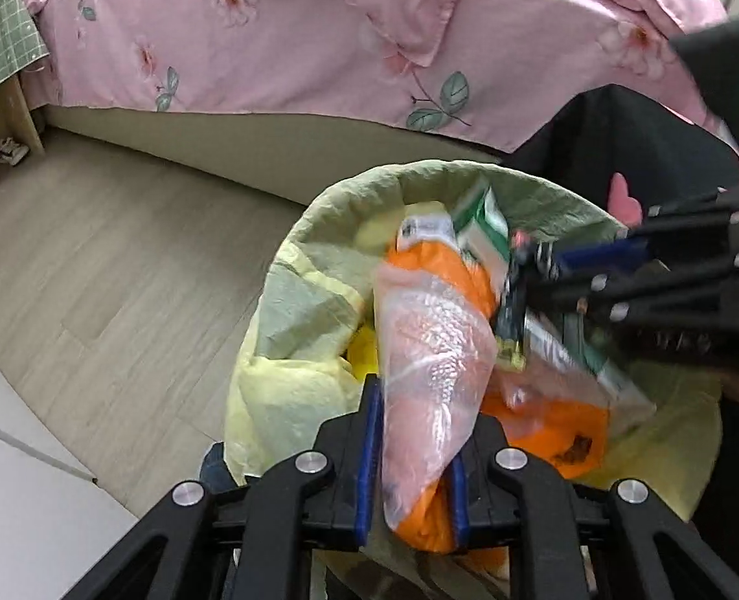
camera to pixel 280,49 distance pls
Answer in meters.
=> 0.542 metres.
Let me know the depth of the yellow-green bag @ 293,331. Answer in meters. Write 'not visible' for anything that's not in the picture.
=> 0.144 metres.
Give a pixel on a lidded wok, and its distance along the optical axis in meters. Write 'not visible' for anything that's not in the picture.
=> not visible
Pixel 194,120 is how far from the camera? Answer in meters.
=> 0.746 metres.
